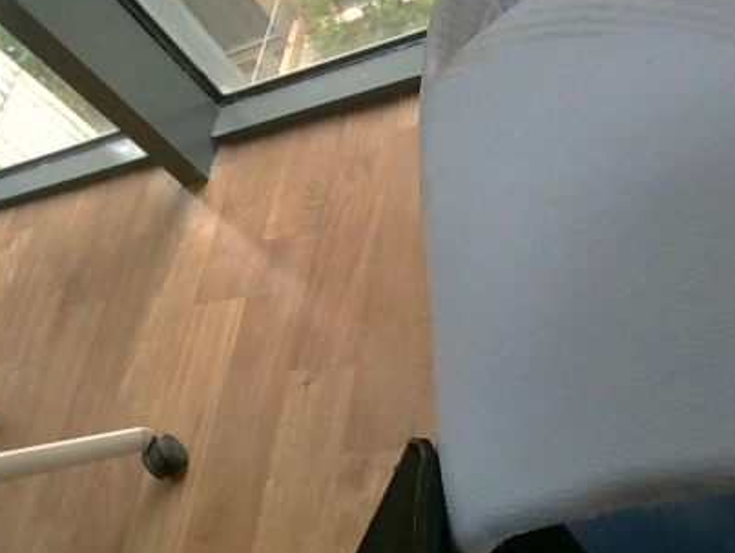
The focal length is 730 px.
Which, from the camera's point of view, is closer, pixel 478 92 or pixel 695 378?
pixel 695 378

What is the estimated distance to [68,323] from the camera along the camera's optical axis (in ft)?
4.226

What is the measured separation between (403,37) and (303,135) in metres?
0.220

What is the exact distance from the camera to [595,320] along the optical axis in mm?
71

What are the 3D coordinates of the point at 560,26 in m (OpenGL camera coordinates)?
(0.024, 0.031, -0.092)

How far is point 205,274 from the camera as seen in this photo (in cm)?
114.5

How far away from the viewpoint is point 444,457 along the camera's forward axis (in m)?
0.081

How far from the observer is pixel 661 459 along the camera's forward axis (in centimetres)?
6.5

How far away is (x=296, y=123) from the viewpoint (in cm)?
121.6

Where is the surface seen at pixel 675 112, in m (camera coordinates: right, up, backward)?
(0.032, 0.017, -0.076)

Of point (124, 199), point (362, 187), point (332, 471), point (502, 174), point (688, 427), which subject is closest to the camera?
point (688, 427)

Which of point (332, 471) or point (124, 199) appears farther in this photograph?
point (124, 199)

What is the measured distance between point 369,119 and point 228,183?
0.276m

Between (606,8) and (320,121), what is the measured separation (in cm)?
112.5

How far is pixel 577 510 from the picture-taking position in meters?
0.070

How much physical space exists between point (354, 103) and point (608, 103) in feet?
3.629

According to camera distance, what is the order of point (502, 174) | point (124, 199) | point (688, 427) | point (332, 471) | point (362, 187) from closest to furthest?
point (688, 427), point (502, 174), point (332, 471), point (362, 187), point (124, 199)

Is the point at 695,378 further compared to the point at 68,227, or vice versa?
the point at 68,227

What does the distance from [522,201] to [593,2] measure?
0.093ft

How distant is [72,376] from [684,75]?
125.3 cm

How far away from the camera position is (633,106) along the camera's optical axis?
0.079 metres

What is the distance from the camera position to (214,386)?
100.7 centimetres

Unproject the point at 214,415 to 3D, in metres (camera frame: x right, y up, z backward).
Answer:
(-0.206, -0.187, -0.980)
